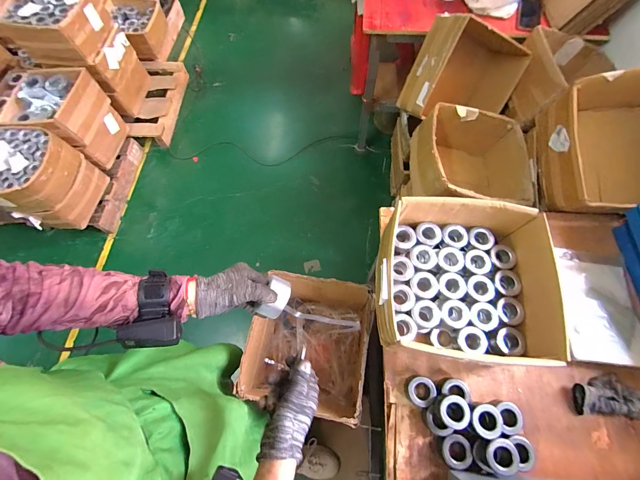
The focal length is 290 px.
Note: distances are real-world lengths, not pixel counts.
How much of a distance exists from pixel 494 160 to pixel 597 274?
46.7cm

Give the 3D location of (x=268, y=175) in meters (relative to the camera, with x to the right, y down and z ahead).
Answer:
(-0.289, -0.362, 1.638)

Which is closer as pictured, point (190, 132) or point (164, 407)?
point (164, 407)

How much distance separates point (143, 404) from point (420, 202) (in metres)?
0.61

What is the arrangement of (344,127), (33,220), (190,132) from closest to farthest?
(33,220) → (190,132) → (344,127)

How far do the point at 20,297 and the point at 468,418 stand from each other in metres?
0.73

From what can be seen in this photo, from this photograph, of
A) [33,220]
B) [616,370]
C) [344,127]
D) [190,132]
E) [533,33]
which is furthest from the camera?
[344,127]

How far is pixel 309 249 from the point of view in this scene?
147.1 cm

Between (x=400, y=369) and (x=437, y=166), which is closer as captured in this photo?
(x=400, y=369)

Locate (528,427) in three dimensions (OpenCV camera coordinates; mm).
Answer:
(444, 397, 621)

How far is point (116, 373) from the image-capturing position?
1.361 ft

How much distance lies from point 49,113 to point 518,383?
1982 millimetres

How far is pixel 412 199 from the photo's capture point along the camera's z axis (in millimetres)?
645

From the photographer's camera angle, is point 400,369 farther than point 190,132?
No

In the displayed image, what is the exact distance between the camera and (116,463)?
24.9 centimetres

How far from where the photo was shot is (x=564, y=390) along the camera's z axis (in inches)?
26.01

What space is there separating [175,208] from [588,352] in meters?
1.71

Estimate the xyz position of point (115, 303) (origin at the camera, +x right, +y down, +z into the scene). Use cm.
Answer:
(-25.8, 8.0, 36.9)

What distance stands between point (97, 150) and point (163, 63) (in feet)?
2.58

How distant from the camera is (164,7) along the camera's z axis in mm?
1951

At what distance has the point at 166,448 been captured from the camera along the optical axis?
378 mm

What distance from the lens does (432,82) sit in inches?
37.62

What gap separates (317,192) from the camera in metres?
1.57
